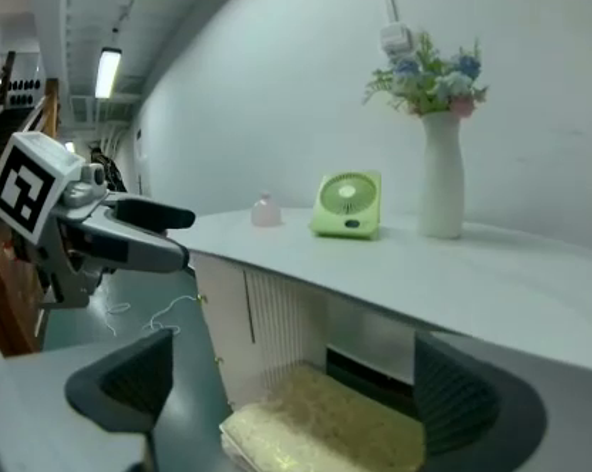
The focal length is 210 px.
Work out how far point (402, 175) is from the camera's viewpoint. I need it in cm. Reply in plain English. Point (402, 175) appears at a camera distance of 64.9cm.
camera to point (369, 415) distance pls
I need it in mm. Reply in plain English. Point (369, 415) has a depth from the camera of 359mm.
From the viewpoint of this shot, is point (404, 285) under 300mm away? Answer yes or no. yes
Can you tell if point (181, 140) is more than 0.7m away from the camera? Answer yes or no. yes
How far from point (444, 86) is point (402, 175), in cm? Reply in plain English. The distance separating point (402, 175) and point (444, 86) is roughly 39.8cm.
